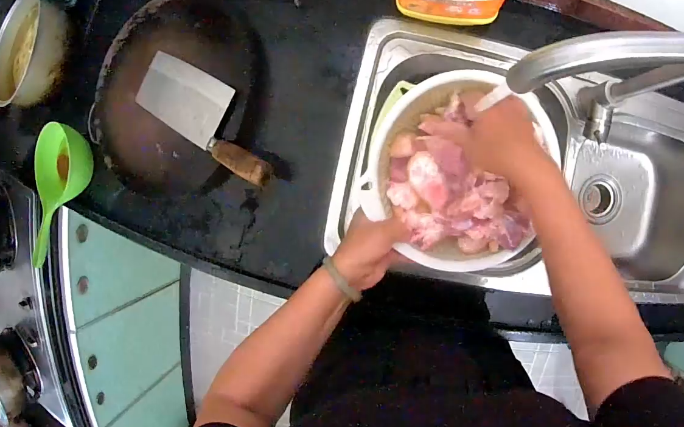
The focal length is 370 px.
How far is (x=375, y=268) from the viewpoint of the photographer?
1.305 feet

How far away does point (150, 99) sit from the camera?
53.5cm

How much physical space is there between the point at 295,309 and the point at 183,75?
38.7cm

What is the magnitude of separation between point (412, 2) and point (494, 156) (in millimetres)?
243

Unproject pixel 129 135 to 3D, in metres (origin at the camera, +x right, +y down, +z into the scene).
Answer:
(-0.375, -0.113, 0.560)

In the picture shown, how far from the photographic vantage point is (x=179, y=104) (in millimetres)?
524

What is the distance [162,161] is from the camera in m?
0.559

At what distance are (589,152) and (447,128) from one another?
428 mm

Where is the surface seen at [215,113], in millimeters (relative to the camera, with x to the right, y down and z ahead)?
(-189, -135, 505)

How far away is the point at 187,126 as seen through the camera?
52.7 cm

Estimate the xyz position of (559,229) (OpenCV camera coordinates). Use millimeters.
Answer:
(192, 20, 294)

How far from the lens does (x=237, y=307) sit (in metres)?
1.413

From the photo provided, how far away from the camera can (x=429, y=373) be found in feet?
1.985

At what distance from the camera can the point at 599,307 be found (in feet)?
0.867

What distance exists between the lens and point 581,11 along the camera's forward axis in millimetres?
417
